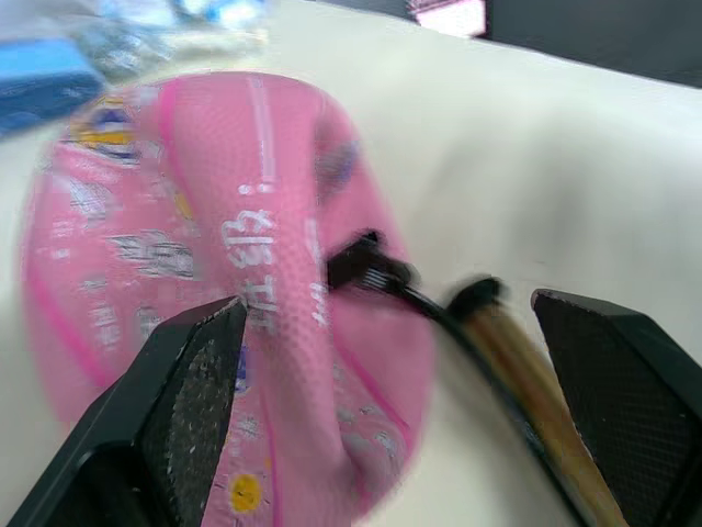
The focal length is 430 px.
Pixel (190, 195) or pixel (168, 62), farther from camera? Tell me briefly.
Pixel (168, 62) is deeper.
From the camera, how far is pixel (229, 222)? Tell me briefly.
I'd say 10.0 cm.
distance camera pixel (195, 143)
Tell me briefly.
Pixel (195, 143) sits about 10.7 cm away.
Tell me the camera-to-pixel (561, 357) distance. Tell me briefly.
9.3 cm or so.
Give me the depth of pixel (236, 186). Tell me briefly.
Maybe 10.1 cm.
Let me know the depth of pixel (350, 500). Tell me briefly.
Pixel (350, 500) sits about 10.2 cm away.
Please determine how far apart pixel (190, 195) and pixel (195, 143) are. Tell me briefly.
About 1.3 cm, straight-line.
